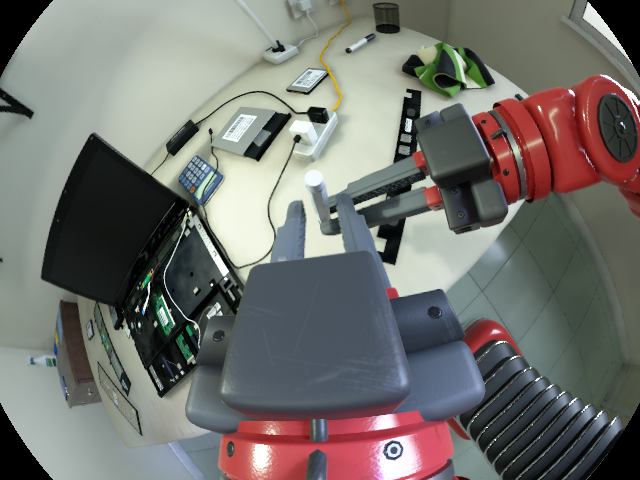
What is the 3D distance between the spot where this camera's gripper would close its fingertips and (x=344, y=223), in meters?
0.048

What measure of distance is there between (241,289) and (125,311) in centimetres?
40.3

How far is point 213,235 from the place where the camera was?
0.376 meters

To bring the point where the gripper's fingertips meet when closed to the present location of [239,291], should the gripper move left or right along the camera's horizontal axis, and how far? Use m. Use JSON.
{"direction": "left", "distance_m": 0.125}

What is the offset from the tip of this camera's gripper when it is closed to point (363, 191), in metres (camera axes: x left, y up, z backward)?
(-0.034, 0.013, 0.000)

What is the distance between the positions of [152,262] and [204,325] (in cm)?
20.1

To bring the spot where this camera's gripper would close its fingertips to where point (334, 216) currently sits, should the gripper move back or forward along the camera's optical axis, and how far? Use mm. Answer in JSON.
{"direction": "forward", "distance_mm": 159}

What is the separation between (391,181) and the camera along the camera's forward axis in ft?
0.493

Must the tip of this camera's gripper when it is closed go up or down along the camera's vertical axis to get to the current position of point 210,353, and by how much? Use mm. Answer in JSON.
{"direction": "down", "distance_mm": 61}

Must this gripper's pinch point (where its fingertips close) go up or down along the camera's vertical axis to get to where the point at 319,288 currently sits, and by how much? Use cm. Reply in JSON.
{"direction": "down", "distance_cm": 3.6}

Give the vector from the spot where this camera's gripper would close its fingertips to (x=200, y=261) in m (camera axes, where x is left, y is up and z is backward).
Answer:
(0.214, -0.064, -0.178)

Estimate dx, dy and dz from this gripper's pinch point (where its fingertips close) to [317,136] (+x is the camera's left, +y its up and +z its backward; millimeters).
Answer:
(5, 152, -176)

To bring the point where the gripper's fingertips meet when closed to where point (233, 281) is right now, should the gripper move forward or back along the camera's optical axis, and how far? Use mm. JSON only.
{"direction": "forward", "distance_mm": 152}

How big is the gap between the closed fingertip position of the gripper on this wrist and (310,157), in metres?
0.212

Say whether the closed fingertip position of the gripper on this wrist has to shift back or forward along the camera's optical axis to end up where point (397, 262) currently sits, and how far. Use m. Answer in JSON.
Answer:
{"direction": "forward", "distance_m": 0.119}

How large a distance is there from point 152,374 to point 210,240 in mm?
366

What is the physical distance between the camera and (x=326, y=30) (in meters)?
0.505

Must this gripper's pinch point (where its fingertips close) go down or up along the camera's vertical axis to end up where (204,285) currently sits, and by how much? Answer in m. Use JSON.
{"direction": "down", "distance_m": 0.104}

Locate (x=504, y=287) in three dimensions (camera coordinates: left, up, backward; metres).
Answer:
(-0.952, -0.245, -0.812)

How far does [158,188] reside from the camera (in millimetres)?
317
